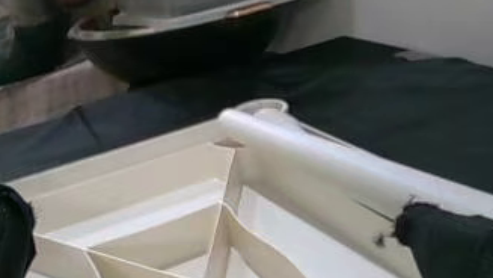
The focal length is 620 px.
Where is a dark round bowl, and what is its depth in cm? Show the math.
Position in the image: (139, 56)
Opposite edges: (84, 53), (269, 43)
Size in pixels = sqrt((269 - 84)^2 + (53 - 43)^2) = 185 px
Physical size: about 27.7 cm
Depth = focal length * physical size / size in pixels = 620 * 27.7 / 185 = 92.8 cm
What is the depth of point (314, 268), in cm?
39.9
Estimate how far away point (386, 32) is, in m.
0.853
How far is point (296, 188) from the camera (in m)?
0.468
